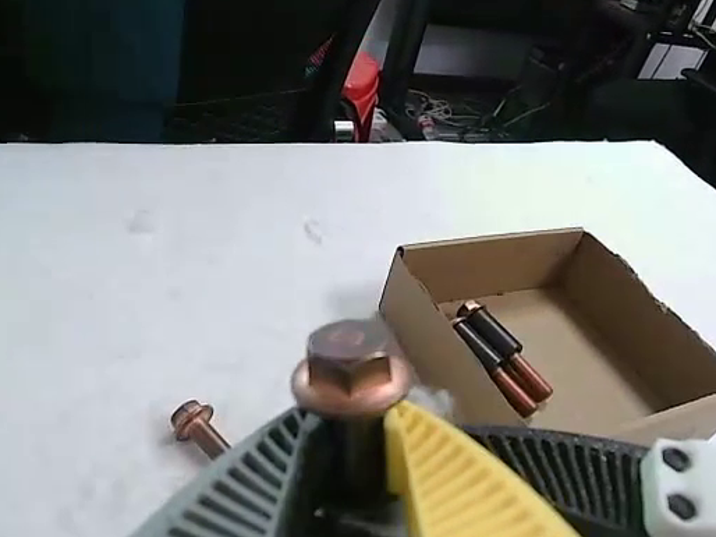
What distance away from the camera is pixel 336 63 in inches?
33.69

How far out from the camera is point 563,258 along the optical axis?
1.715ft

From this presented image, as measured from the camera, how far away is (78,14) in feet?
1.872

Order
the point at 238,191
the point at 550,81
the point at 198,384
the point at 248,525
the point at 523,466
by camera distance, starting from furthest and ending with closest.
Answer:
1. the point at 550,81
2. the point at 238,191
3. the point at 198,384
4. the point at 523,466
5. the point at 248,525

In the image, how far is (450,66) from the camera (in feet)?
8.643

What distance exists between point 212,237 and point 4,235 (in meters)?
0.141

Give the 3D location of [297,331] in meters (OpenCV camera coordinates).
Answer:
(-0.042, 0.044, 0.440)

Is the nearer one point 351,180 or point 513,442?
point 513,442

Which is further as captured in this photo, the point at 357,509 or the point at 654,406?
the point at 654,406

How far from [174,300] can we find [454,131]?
2057 mm

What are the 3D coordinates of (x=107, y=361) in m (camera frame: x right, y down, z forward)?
(-0.149, 0.056, 0.383)

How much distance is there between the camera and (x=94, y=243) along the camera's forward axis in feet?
1.537

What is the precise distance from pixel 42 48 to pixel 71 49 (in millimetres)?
33

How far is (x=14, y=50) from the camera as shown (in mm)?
637

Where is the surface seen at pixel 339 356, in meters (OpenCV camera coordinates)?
(-0.003, 0.016, 0.116)

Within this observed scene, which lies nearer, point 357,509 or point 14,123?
point 357,509

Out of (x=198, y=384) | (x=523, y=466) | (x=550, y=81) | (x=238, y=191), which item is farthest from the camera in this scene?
(x=550, y=81)

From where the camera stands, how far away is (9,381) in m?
0.359

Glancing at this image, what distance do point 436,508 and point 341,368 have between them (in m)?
0.032

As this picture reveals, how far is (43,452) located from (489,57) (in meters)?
2.624

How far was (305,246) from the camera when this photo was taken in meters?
0.516

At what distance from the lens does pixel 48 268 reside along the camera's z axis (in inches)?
17.25

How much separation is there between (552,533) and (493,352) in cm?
34.1
